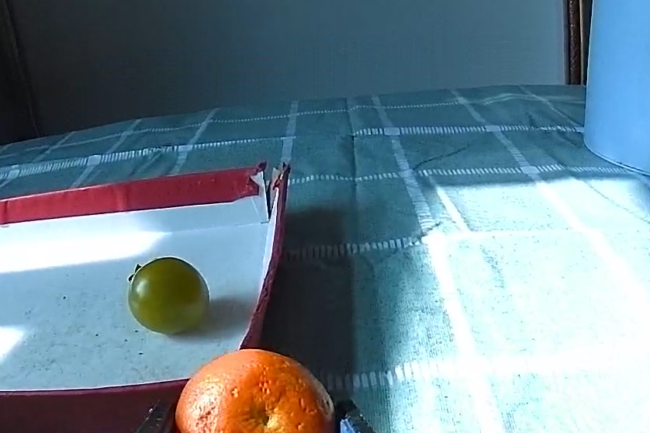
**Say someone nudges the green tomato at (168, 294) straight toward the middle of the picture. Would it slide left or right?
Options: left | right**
right

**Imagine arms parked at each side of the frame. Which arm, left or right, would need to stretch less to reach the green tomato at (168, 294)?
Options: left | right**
left

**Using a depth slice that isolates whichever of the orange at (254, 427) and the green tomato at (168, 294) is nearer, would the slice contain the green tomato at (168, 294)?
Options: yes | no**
no

